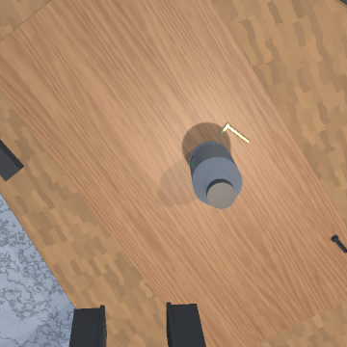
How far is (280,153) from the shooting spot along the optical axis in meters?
0.558

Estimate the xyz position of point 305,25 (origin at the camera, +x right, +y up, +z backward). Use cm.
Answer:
(15.9, 17.9, -51.0)

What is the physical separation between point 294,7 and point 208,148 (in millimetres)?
195

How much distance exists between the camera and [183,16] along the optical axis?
1.647ft

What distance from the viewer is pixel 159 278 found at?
617mm

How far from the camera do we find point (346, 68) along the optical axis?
0.527m

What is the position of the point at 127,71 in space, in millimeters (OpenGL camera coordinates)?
(-59, 130, -521)

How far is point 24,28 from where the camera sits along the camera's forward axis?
19.79 inches

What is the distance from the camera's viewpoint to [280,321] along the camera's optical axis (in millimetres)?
642

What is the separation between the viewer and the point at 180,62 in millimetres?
519

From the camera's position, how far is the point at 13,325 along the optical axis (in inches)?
60.37

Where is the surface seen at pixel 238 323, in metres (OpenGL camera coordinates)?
(0.100, -0.232, -0.643)

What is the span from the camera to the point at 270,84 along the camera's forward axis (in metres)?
0.532
